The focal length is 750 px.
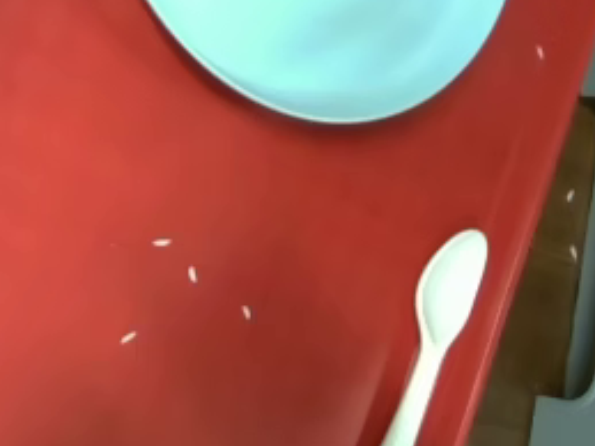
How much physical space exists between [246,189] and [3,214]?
92 millimetres

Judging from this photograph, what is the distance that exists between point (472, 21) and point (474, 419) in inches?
7.30

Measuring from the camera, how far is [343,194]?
1.033ft

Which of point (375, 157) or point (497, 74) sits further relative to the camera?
point (497, 74)

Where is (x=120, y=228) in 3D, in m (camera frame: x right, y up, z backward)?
(-0.064, -0.002, -0.266)

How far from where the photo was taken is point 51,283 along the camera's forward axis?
0.835 feet

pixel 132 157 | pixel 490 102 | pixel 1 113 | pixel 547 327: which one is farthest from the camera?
pixel 547 327

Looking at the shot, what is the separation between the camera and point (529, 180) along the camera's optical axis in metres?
0.360

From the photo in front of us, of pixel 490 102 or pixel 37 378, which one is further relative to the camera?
pixel 490 102

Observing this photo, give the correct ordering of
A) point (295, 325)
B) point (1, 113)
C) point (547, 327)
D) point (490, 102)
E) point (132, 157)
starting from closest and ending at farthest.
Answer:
point (1, 113), point (132, 157), point (295, 325), point (490, 102), point (547, 327)

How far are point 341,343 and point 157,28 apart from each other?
14.8 cm

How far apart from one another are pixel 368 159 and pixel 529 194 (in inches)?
3.45

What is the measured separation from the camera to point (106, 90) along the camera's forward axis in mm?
261

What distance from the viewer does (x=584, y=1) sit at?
372 millimetres

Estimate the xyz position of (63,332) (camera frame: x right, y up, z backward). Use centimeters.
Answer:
(-8.3, -3.9, -25.7)

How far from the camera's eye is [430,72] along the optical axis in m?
0.318

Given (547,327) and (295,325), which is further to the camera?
(547,327)

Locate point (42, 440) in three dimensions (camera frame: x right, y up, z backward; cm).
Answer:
(-9.0, -7.7, -25.5)

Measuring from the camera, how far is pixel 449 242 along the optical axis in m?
0.336

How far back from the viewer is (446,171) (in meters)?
0.343

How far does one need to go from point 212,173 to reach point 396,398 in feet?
0.437

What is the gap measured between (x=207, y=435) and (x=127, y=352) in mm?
49

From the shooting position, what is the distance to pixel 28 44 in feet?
0.810
